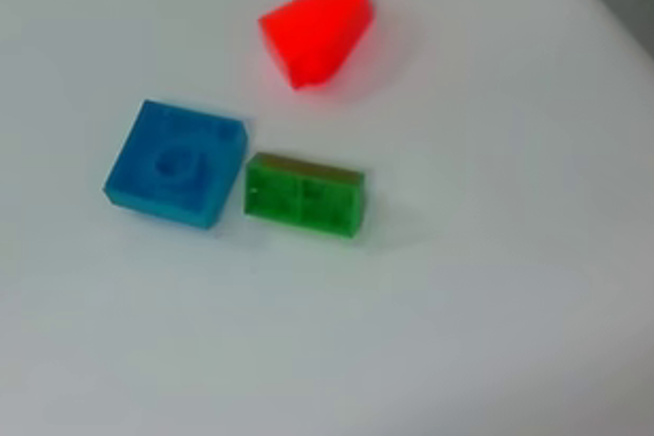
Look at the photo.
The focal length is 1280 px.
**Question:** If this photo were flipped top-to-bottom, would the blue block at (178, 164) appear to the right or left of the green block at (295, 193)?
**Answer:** Left.

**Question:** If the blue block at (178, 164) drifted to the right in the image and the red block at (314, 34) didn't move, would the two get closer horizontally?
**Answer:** Yes.

